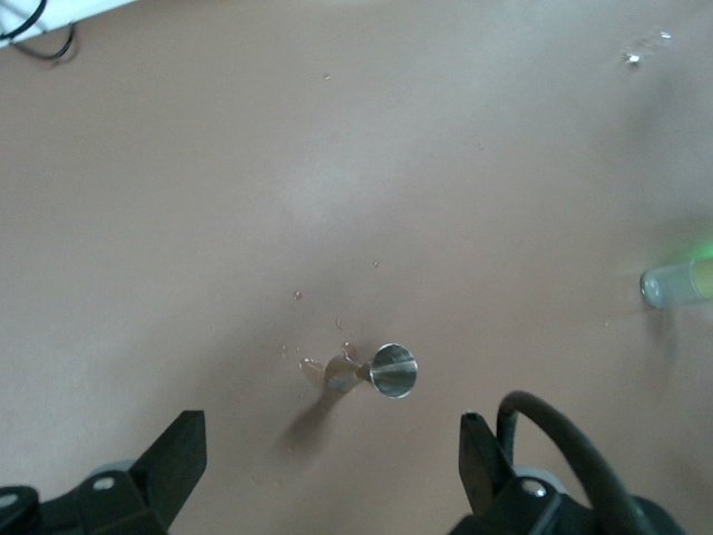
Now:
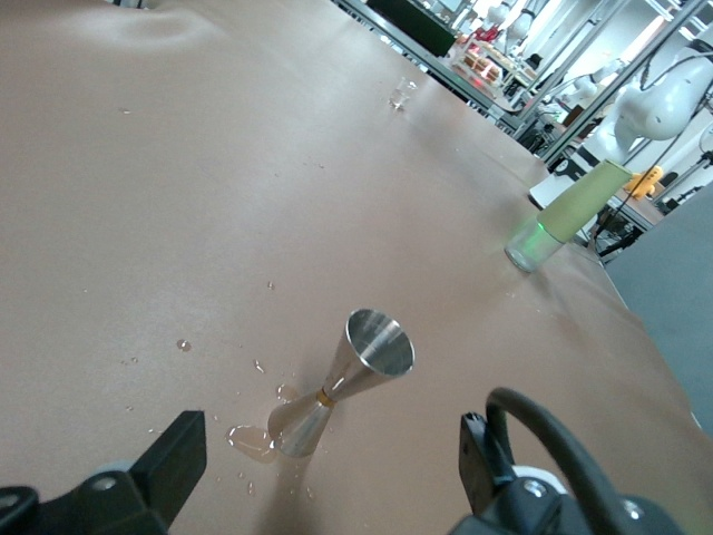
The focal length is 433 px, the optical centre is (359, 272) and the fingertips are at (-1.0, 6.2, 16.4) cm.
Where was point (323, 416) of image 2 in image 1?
[357, 380]
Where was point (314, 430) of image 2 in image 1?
[352, 383]
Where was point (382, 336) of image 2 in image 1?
[400, 366]
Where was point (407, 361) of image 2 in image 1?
[405, 391]
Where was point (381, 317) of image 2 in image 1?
[405, 352]
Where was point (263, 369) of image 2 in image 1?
[340, 327]
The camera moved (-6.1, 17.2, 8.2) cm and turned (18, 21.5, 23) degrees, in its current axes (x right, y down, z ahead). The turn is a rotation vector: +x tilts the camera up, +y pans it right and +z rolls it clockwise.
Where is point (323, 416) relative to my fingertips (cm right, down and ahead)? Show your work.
In image 1: (357, 380)
Lens distortion: small
Corrected for the turn = (357, 380) rotated by (-18, -21.5, -23) degrees = (262, 579)
Shift in y = 579 - 416 = 163 px
Pixels from centre = 579 - 272 = 307 px
Depth = (focal length * move down - pixels from centre * move ahead) / shift = (433 * 17.2 - 307 * 8.2) / 163 = (7447.6 - 2517.4) / 163 = 4930.2 / 163 = 30.2 cm
Right of the camera = (x - centre x) * depth / focal length = (323 - 359) * 30.2 / 433 = -2.5 cm
Down from the camera = (y - centre y) * depth / focal length = (416 - 272) * 30.2 / 433 = 10.0 cm
Offset = (right, down, depth) - fingertips = (-2.5, 10.0, 30.2) - (-1.0, 6.2, 16.4) = (-1.5, 3.8, 13.8) cm
Would closing now pinch that exact spot? no
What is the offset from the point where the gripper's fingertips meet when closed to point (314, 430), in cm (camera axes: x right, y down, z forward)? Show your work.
In image 1: (352, 383)
Lens distortion: small
Corrected for the turn = (352, 383) rotated by (-18, -21.5, -23) degrees = (257, 586)
Shift in y = 586 - 430 = 156 px
Pixels from centre = 586 - 272 = 314 px
Depth = (focal length * move down - pixels from centre * move ahead) / shift = (433 * 17.2 - 314 * 8.2) / 156 = (7447.6 - 2574.8) / 156 = 4872.8 / 156 = 31.2 cm
Right of the camera = (x - centre x) * depth / focal length = (314 - 359) * 31.2 / 433 = -3.2 cm
Down from the camera = (y - centre y) * depth / focal length = (430 - 272) * 31.2 / 433 = 11.4 cm
Offset = (right, down, depth) - fingertips = (-3.2, 11.4, 31.2) - (-1.0, 6.2, 16.4) = (-2.2, 5.2, 14.8) cm
Would closing now pinch that exact spot? no
